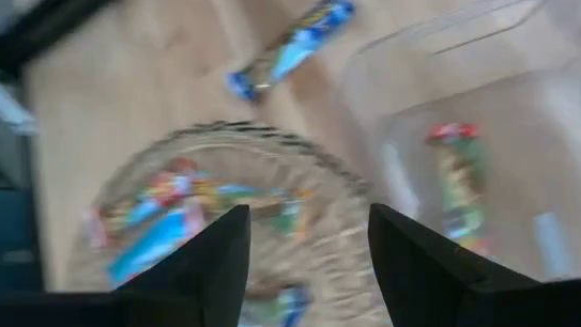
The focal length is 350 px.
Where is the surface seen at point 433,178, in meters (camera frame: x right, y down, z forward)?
(0.117, 0.013, 0.288)

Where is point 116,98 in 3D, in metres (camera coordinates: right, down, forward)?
(-0.222, -0.082, 0.430)

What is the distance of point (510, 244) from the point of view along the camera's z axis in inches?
10.32

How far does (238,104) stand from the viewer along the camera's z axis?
1.181ft

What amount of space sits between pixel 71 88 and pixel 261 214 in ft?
1.138

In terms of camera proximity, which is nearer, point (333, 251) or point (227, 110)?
point (333, 251)

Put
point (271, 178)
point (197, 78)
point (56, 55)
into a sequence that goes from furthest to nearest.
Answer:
point (56, 55)
point (197, 78)
point (271, 178)

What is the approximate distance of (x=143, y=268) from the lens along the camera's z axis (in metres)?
0.341

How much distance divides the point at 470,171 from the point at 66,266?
443mm

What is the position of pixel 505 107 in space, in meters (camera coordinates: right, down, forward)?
(0.171, -0.045, 0.280)

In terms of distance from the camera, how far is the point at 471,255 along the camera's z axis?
0.072 metres

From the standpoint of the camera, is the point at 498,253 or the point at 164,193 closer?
the point at 498,253

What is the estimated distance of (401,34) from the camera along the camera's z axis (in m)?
0.317

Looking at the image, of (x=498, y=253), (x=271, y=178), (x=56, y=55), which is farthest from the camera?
(x=56, y=55)

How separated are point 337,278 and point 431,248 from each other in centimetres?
23.5

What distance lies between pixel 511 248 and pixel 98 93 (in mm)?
480

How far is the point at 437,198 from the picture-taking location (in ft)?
0.929

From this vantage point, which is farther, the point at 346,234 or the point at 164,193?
the point at 164,193

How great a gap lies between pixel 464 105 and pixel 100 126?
0.412 meters

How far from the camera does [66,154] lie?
1.455ft

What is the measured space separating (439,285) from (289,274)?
10.11 inches

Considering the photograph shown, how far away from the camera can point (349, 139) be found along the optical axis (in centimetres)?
31.5

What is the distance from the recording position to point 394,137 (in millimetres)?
306
